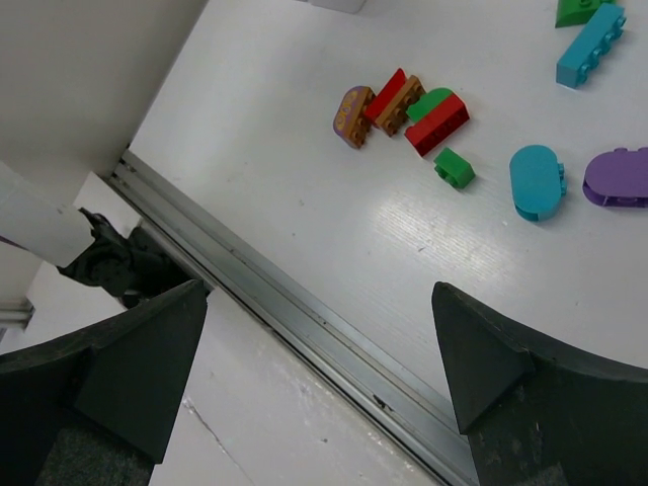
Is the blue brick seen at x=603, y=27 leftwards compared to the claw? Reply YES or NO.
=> NO
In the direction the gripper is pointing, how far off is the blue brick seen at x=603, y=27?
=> Still 0.283 meters.
